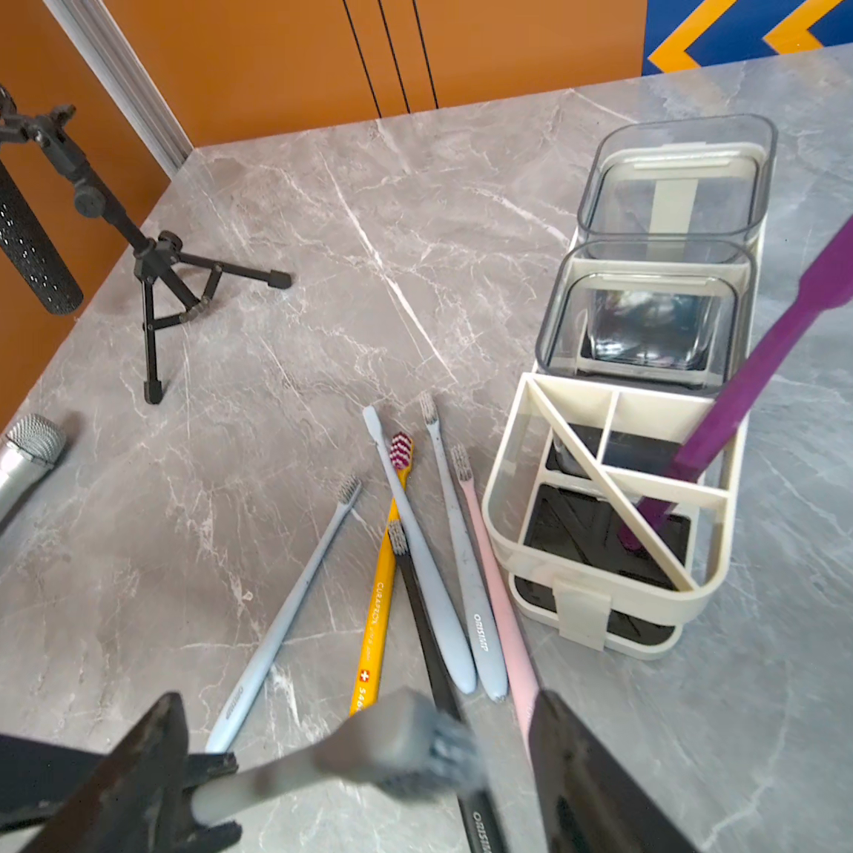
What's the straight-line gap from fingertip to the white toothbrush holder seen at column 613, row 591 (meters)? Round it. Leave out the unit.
0.12

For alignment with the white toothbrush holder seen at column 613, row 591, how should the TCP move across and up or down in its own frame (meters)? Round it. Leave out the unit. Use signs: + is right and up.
(0.09, -0.04)

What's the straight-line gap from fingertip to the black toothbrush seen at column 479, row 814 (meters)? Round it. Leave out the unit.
0.19

